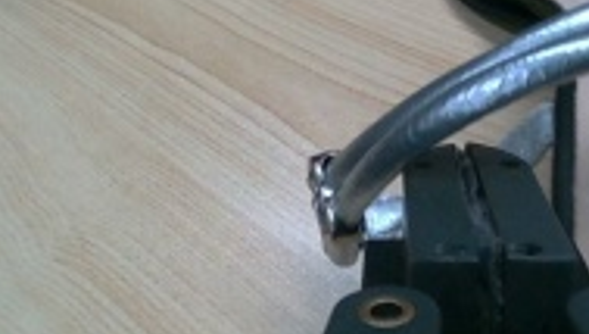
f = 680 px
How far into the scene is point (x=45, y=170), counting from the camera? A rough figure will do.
21 cm

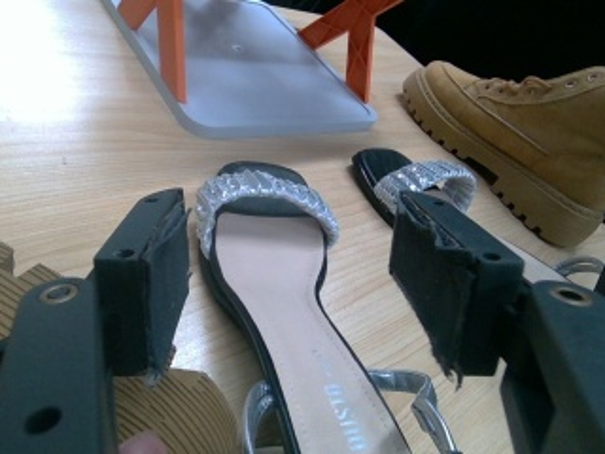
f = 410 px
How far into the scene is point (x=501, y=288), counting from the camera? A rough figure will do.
8 cm

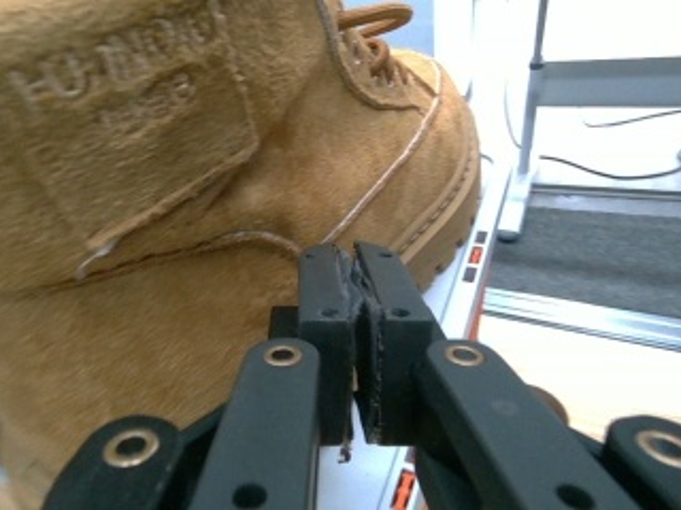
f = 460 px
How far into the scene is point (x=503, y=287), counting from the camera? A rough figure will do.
127 cm

